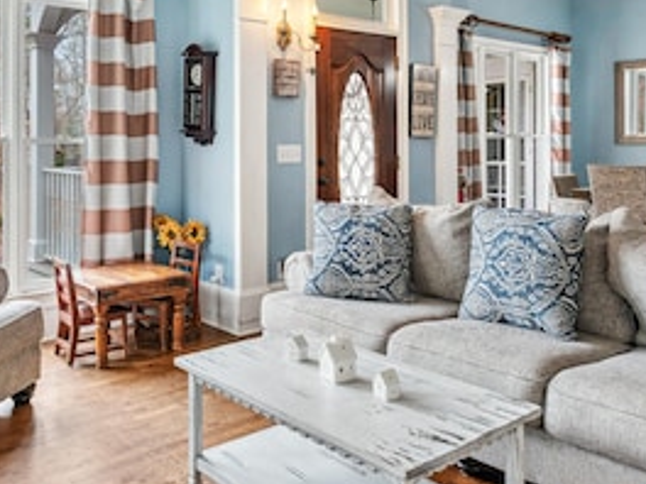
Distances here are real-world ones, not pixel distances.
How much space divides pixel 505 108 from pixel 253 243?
366 centimetres

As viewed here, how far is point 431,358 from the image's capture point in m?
2.74

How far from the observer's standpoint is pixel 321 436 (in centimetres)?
196

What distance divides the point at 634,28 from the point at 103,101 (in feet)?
17.8

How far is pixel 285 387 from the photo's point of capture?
7.45ft

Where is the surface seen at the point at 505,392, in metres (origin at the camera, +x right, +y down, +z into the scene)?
(0.60, 0.49, 2.48)

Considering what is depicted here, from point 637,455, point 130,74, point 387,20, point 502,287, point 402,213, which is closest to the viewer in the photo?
point 637,455

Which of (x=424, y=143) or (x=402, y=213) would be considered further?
(x=424, y=143)

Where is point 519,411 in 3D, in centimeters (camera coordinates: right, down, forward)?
(54, 47, 211)

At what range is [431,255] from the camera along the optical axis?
3410mm

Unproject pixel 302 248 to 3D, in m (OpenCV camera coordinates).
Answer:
(-0.14, 0.03, 4.76)

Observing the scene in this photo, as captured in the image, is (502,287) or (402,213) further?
(402,213)

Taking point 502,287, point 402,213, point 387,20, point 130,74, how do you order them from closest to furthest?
point 502,287 < point 402,213 < point 130,74 < point 387,20

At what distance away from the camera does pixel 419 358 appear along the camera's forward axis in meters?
2.78

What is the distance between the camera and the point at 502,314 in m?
2.89

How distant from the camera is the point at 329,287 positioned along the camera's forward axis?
11.0 feet

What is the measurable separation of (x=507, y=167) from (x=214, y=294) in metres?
3.74

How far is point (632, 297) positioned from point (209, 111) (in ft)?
8.74

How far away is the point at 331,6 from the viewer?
5.09 metres

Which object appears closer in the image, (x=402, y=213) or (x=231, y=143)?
(x=402, y=213)

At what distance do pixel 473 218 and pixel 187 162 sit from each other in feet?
7.11

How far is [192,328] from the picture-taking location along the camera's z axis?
14.2 ft

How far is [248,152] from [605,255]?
2.20m
